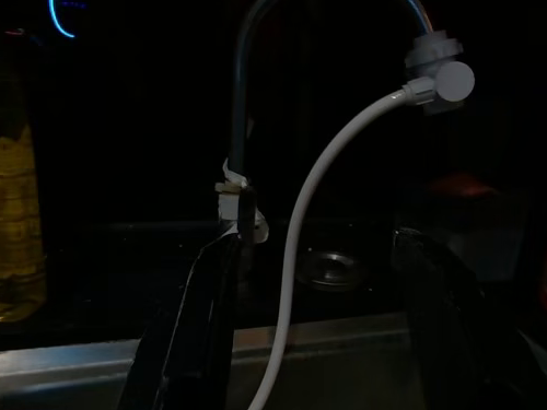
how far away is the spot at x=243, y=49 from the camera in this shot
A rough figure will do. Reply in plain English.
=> The distance from the camera to the spot at x=243, y=49 is 350 millimeters.
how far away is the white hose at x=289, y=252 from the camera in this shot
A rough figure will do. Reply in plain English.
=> The distance from the camera to the white hose at x=289, y=252 is 376 millimeters.
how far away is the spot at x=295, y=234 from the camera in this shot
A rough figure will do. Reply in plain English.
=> The distance from the camera to the spot at x=295, y=234 is 369 millimeters.
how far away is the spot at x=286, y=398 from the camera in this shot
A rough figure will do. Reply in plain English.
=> The distance from the camera to the spot at x=286, y=398 is 398 millimeters.
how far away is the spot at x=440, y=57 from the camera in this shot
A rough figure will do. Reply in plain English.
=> The distance from the camera to the spot at x=440, y=57 is 308 millimeters.
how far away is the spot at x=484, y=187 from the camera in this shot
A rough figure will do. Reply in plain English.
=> The distance from the camera to the spot at x=484, y=187 is 451 millimeters.
